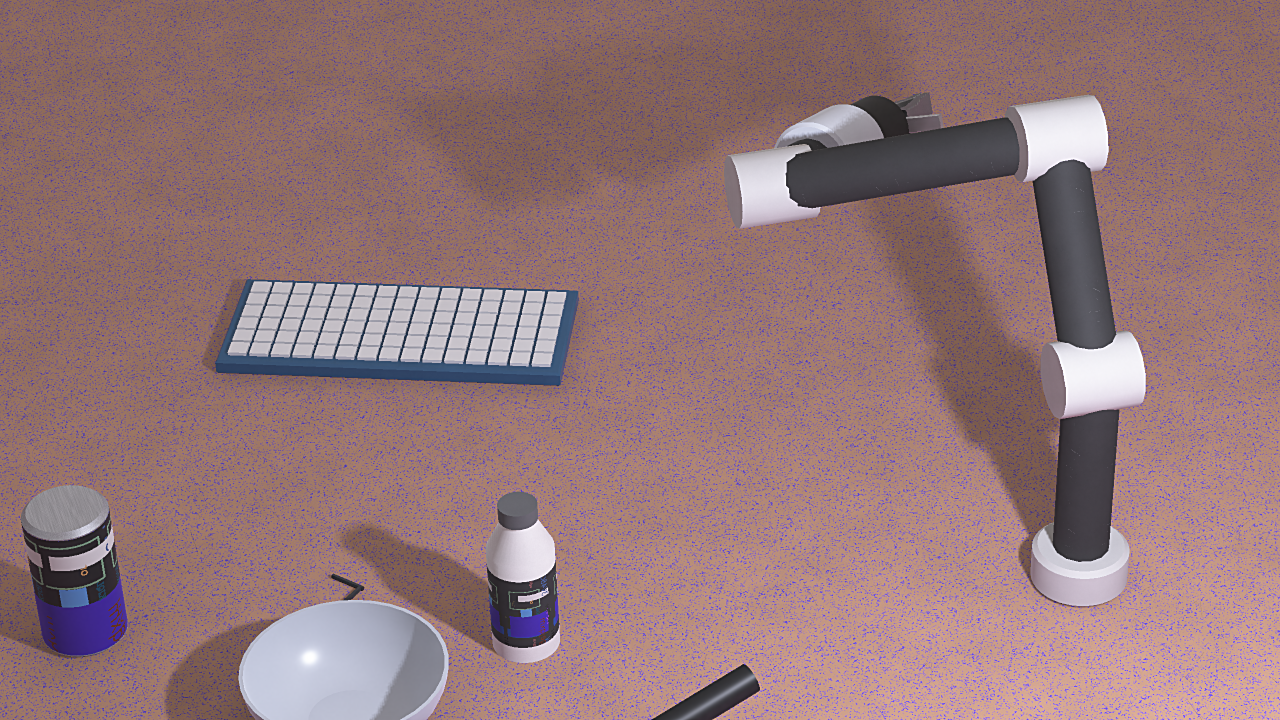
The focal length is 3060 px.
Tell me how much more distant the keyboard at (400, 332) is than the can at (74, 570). 1.2 ft.
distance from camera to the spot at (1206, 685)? 7.5 ft.
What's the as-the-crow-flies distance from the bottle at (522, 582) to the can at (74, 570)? 1.1 ft.
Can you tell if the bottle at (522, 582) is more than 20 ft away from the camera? No.
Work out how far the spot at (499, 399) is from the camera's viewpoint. 8.6 ft.
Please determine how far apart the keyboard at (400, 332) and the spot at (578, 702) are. 1.6 ft.
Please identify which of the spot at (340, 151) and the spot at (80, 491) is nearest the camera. The spot at (80, 491).
